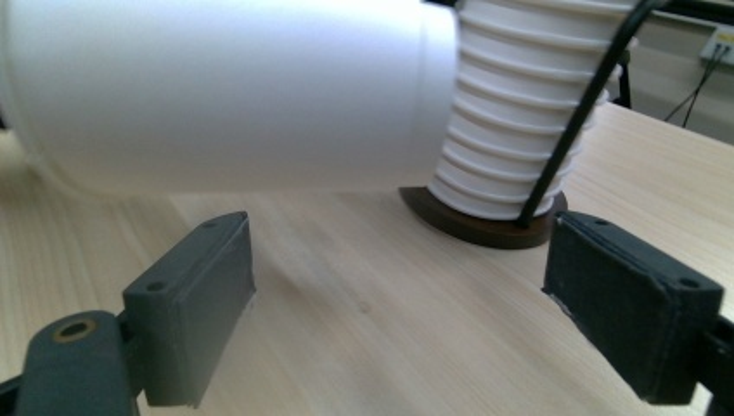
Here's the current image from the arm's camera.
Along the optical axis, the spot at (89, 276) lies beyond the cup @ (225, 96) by 6.9 cm.
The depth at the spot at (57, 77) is 8.5 cm.
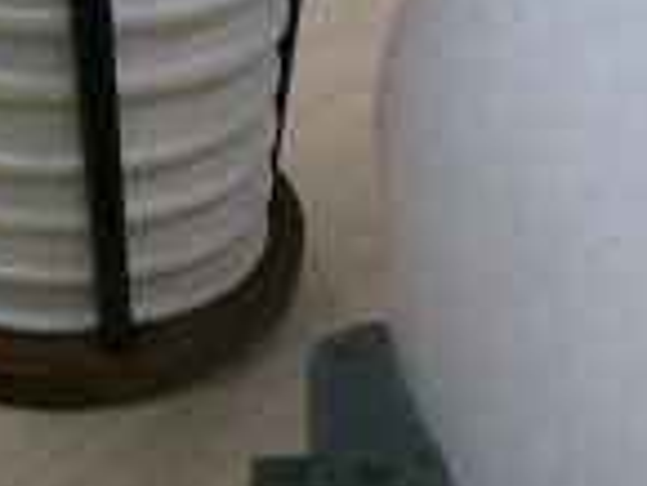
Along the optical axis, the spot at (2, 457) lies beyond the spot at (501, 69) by 8.0 cm.
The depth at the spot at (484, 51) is 11.4 cm.
